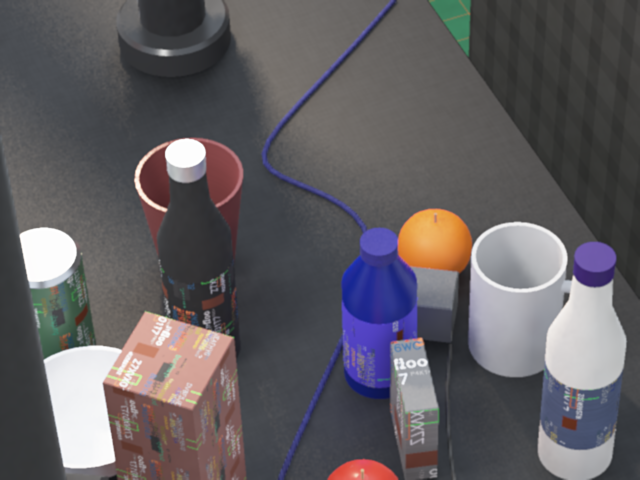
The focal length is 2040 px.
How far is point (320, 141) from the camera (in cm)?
191.1
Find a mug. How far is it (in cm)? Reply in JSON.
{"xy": [515, 313], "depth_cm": 165.1}
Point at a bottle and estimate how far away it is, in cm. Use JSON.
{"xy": [376, 312], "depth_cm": 161.8}
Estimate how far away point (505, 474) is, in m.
1.641
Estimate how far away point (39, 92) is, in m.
1.968
